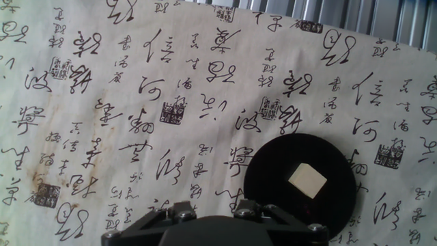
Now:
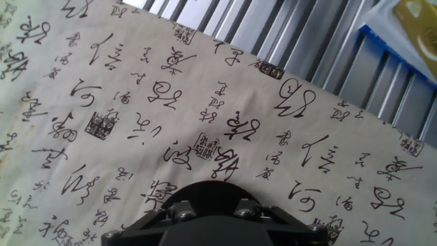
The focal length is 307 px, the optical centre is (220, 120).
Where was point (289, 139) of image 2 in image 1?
[340, 84]
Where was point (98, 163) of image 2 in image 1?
[180, 145]
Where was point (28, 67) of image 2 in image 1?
[92, 77]
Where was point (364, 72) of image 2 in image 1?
[389, 9]
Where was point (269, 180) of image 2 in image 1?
[332, 123]
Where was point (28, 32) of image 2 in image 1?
[82, 46]
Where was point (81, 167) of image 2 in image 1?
[166, 152]
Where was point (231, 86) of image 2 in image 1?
[278, 50]
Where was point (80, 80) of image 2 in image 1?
[144, 78]
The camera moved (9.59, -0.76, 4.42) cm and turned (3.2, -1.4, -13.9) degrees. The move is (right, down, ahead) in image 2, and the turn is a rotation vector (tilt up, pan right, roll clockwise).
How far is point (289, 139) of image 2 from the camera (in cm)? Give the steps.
Same point in image 1: (340, 84)
Lens distortion: small
With the camera's turn undone = (340, 84) rotated by (-3.2, 1.4, 13.9) degrees = (351, 132)
Shift in x = 351 - 289 = 62 px
Pixels from centre = 351 - 220 = 131 px
Depth = (focal length * move right - pixels from centre * move ahead) / shift = (307 * 9.59 - 131 * 4.42) / 62 = (2944.13 - 579.02) / 62 = 2365.11 / 62 = 38.1 cm
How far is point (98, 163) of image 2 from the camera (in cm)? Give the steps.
Same point in image 1: (180, 145)
Lens distortion: small
With the camera's turn undone = (180, 145) rotated by (-3.2, 1.4, 13.9) degrees = (180, 153)
Shift in x = 180 - 98 = 82 px
Pixels from centre = 180 - 220 = -40 px
Depth = (focal length * move right - pixels from centre * move ahead) / shift = (307 * 9.59 - (-40) * 4.42) / 82 = (2944.13 - (-176.8)) / 82 = 3120.93 / 82 = 38.1 cm
